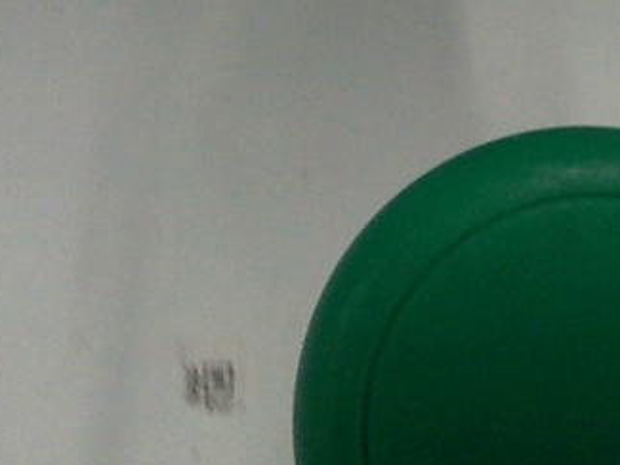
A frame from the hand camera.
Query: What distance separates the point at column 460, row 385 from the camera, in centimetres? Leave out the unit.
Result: 6.1
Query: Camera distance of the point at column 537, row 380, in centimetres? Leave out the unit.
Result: 6.0
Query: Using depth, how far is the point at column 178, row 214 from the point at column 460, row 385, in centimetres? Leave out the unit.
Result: 17.9
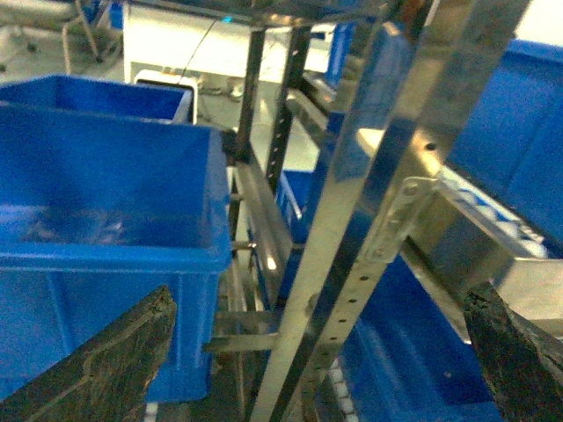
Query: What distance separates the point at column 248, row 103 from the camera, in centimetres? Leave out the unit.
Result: 97.6
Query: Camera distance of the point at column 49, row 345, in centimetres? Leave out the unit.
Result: 31.4
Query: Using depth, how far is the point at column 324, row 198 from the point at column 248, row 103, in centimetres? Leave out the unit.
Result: 73.8
